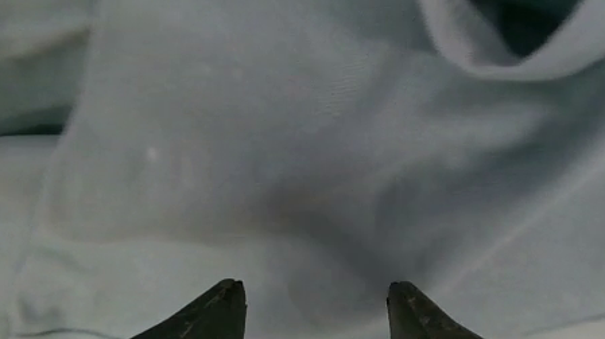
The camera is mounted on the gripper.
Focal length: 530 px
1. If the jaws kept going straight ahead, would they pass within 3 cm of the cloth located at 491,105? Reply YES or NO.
NO
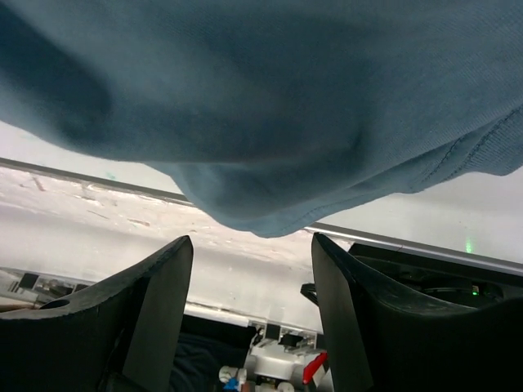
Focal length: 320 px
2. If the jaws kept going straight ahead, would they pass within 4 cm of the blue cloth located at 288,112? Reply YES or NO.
NO
